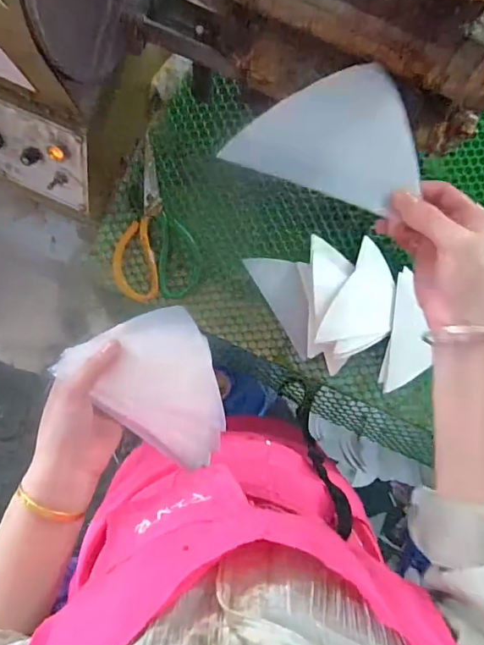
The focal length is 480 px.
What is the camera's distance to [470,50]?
306 mm

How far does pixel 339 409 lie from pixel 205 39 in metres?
0.457

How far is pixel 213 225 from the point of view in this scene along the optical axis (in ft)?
1.929

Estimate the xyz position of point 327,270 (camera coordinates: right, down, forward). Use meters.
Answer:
(0.101, -0.062, 0.571)

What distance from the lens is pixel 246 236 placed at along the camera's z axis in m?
0.590

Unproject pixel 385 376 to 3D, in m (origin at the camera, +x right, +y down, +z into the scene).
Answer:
(0.176, 0.066, 0.587)

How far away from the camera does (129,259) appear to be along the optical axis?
0.595 m

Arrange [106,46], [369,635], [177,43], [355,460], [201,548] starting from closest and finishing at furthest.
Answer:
[369,635] → [201,548] → [106,46] → [177,43] → [355,460]

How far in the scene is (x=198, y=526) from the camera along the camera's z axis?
320 millimetres

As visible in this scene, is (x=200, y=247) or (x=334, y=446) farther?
(x=334, y=446)

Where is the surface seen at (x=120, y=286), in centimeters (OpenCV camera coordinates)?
(-15.0, -4.4, 58.5)

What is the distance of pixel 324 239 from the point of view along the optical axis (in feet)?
1.917

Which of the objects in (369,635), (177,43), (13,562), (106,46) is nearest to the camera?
(369,635)

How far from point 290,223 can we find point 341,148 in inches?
11.63

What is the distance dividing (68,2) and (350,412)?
0.528 metres

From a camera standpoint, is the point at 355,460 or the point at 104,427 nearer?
the point at 104,427

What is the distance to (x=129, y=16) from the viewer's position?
0.410 meters

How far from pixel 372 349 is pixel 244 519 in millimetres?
361

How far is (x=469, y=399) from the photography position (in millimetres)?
311

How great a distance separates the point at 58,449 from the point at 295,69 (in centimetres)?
32.7

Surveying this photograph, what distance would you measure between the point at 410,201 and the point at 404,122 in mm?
49

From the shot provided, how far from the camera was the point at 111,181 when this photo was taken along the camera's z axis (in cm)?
58.2

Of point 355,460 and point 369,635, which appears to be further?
point 355,460
